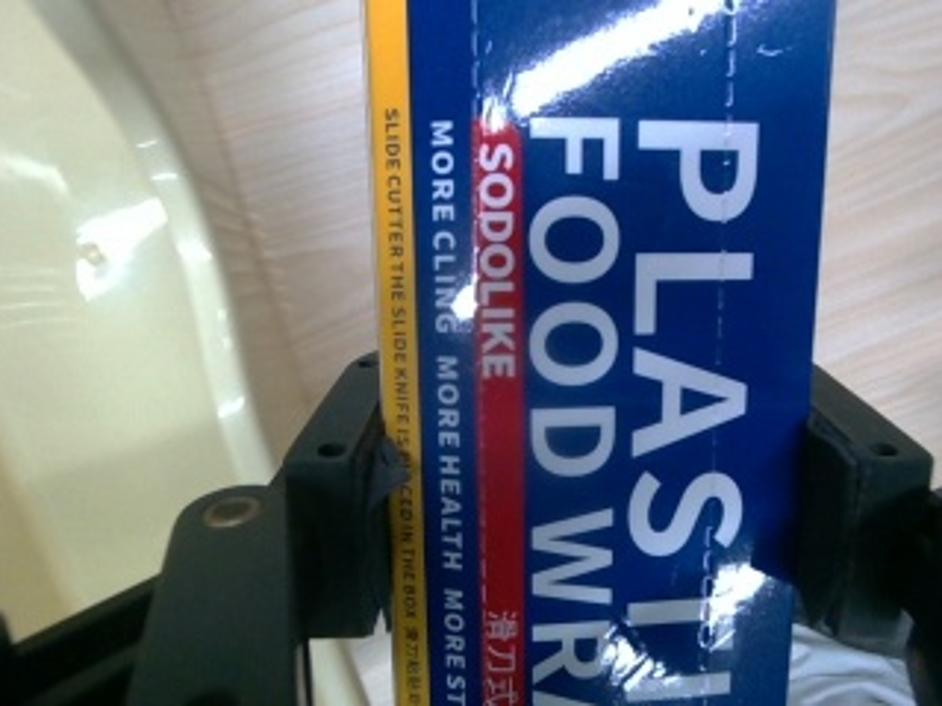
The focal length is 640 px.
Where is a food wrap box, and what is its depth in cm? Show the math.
Pixel: (596, 130)
Opposite edges: (384, 353), (811, 353)
Apparent size = 811 − 384 = 427 px
Actual size ≈ 5.4 cm
Distance from the camera = focal length × actual size / apparent size = 640 × 5.4 / 427 = 8.1 cm
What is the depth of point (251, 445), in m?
0.17
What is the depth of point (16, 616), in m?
0.28
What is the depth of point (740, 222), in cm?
7.8
